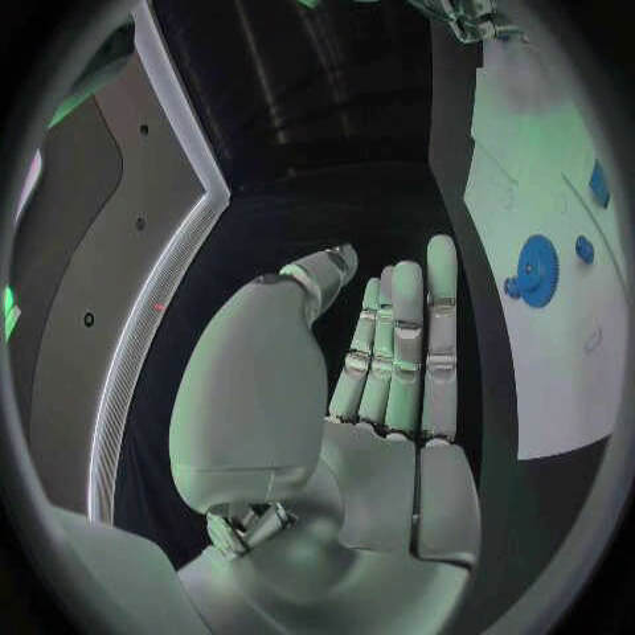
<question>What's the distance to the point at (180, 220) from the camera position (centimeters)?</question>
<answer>110.0 cm.</answer>
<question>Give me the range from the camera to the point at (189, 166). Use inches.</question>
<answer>43.1 in.</answer>
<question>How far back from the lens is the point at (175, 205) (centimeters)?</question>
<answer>104.8 cm.</answer>
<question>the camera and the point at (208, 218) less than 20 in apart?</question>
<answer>No.</answer>
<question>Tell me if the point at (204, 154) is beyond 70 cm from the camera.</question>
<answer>Yes.</answer>
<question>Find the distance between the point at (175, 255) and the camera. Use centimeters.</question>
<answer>96.2 cm.</answer>
